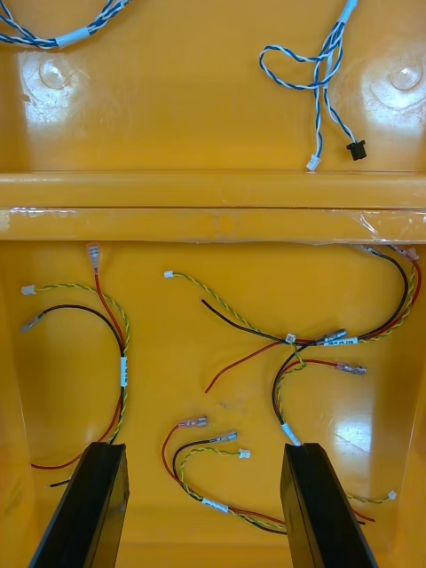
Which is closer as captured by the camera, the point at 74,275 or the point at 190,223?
the point at 190,223

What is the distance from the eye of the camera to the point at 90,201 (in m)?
0.162

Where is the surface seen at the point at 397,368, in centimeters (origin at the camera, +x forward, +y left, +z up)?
(24.9, -13.8, -6.1)

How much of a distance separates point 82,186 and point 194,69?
10.4 centimetres

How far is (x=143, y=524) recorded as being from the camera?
0.954 ft

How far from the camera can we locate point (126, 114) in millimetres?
210

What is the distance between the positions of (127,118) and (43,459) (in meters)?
0.259

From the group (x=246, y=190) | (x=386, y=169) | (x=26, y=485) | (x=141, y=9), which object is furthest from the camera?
(x=26, y=485)

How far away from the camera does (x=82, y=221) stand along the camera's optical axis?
164 mm

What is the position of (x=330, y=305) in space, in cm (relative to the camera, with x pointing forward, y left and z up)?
(23.8, -8.5, -1.5)

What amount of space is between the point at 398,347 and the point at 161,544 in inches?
9.99

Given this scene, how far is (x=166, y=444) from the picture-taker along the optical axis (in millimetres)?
269

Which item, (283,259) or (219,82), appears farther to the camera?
(283,259)

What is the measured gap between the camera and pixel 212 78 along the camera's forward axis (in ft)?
0.669

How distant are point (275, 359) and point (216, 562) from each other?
0.609ft

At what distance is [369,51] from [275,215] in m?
0.124

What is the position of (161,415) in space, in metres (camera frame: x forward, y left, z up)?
(0.263, 0.033, -0.099)

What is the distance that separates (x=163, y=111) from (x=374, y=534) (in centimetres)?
36.2

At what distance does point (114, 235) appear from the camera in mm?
166

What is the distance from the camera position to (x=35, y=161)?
21.8 cm

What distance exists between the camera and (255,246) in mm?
229

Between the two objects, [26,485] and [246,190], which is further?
[26,485]

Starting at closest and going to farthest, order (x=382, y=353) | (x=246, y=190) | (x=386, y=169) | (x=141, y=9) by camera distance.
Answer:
1. (x=246, y=190)
2. (x=141, y=9)
3. (x=386, y=169)
4. (x=382, y=353)
